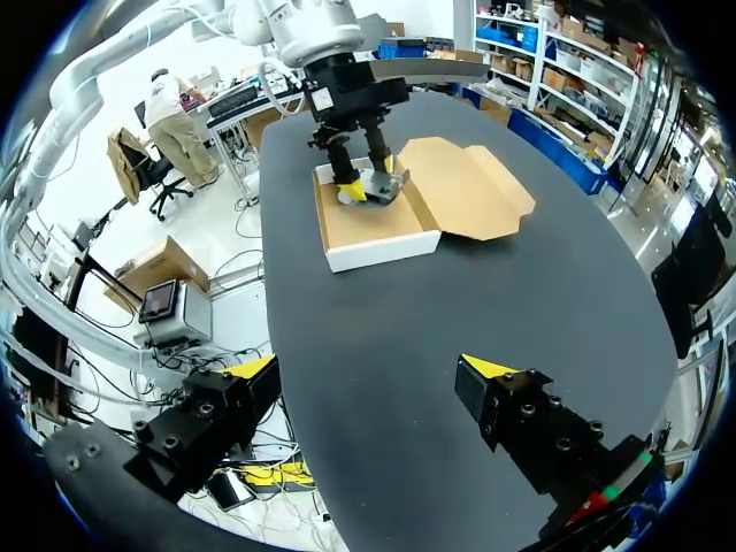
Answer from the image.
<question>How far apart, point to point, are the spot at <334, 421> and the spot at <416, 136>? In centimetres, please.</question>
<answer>58.0</answer>
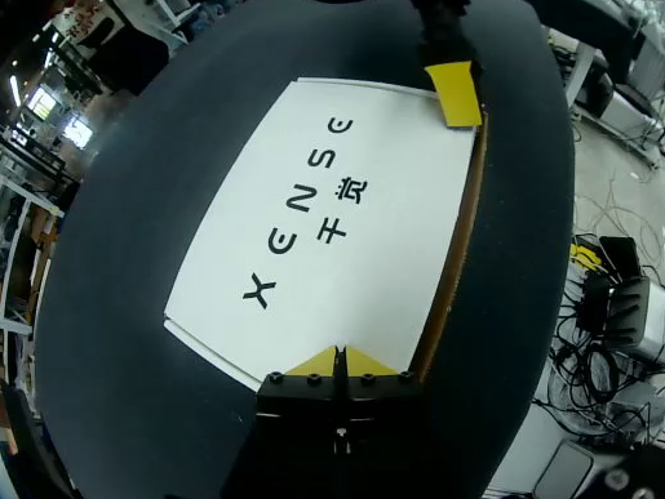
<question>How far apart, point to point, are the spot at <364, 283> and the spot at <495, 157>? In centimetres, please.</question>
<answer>13.9</answer>
